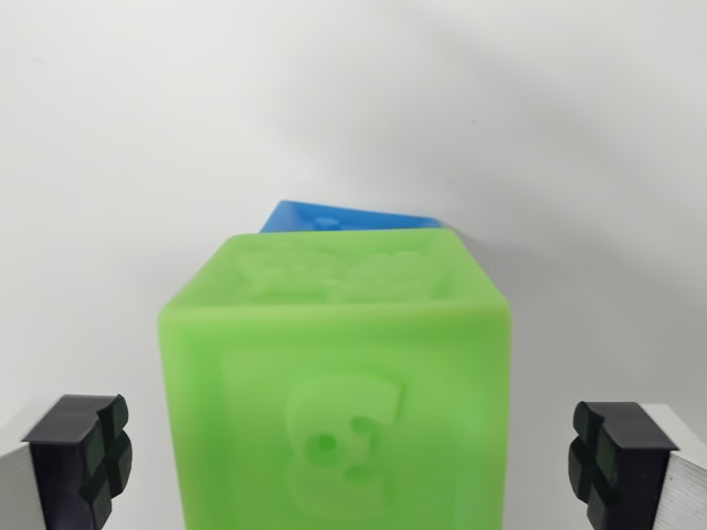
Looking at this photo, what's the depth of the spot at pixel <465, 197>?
18.3cm
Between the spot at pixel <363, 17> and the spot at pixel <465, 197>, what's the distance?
6.3cm
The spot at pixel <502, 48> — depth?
17.0cm
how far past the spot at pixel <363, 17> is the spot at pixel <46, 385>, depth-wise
3.5cm
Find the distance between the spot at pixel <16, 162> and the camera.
18.0cm
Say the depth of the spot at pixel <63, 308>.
19.4cm
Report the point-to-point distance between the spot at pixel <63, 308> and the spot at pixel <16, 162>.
5.0cm
